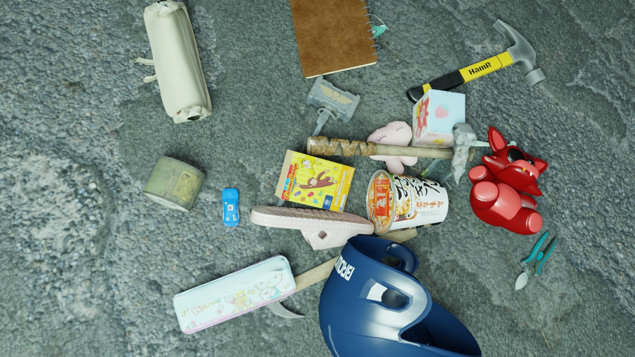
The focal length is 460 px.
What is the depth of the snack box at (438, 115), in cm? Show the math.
Opposite edges: (439, 90), (439, 148)
Real span ≈ 11.8 cm
Span in the image = 148 - 90 = 58 px
Distance = focal length × real span / span in the image = 460 × 11.8 / 58 = 93.6 cm
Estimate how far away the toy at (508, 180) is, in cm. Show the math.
Opposite edges: (493, 127), (493, 226)
Real span ≈ 19.9 cm
Span in the image = 226 - 127 = 99 px
Distance = focal length × real span / span in the image = 460 × 19.9 / 99 = 92.5 cm
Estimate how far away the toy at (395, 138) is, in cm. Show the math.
Opposite edges: (394, 121), (394, 173)
Real span ≈ 10.7 cm
Span in the image = 173 - 121 = 52 px
Distance = focal length × real span / span in the image = 460 × 10.7 / 52 = 94.7 cm
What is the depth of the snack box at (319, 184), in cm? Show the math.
Opposite edges: (279, 175), (348, 194)
Real span ≈ 13.3 cm
Span in the image = √((348 - 279)² + (194 - 175)²) = 72 px
Distance = focal length × real span / span in the image = 460 × 13.3 / 72 = 85.0 cm
